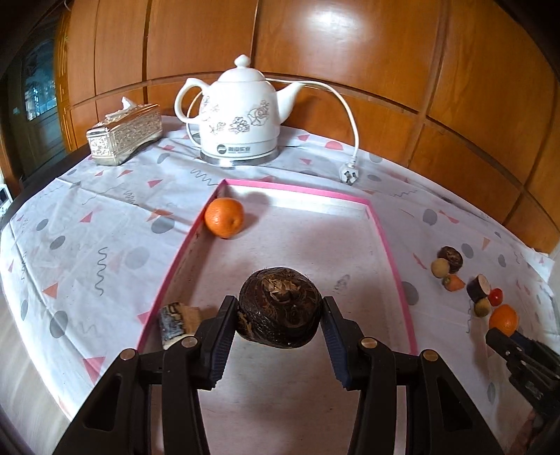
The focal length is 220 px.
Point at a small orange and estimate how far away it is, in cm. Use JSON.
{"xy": [224, 214], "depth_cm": 19.6}
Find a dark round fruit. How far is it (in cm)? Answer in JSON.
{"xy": [279, 313], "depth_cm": 9.8}
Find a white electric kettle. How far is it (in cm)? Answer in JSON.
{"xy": [242, 112], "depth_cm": 28.0}
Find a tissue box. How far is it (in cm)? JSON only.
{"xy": [113, 139], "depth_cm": 30.2}
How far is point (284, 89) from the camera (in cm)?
29.9
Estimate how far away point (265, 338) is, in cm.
9.8
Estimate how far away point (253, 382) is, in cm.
12.3
